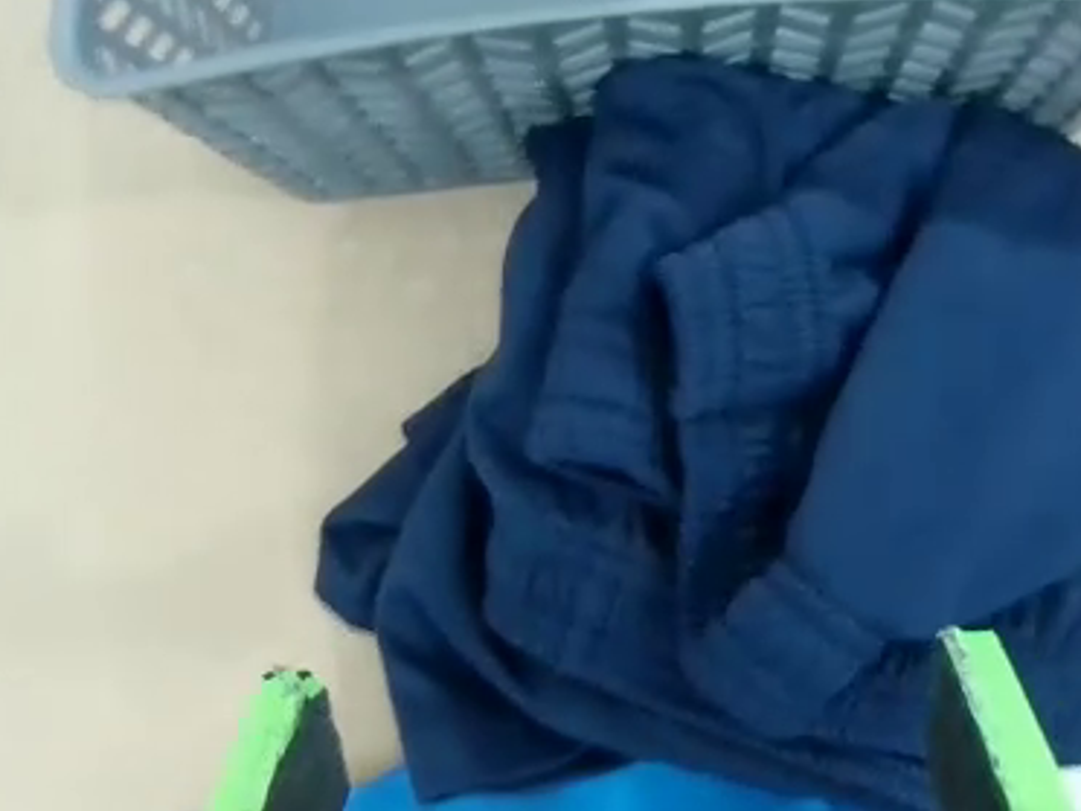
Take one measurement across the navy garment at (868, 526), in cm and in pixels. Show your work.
Physical span ≈ 17.7 cm
Edges: (857, 800), (886, 103)
Apparent span = √((886 − 857)² + (800 − 103)²) = 698 px
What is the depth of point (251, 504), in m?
0.33
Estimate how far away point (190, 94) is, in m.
0.23
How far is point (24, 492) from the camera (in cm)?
33.3
